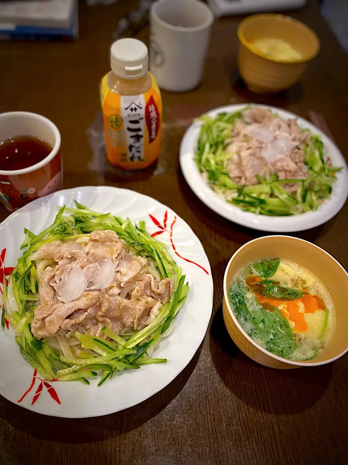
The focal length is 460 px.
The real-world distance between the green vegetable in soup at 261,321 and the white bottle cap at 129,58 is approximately 26.4 centimetres.
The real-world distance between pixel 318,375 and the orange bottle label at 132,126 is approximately 30.0 centimetres.
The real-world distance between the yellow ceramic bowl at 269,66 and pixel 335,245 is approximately 24.6 centimetres.
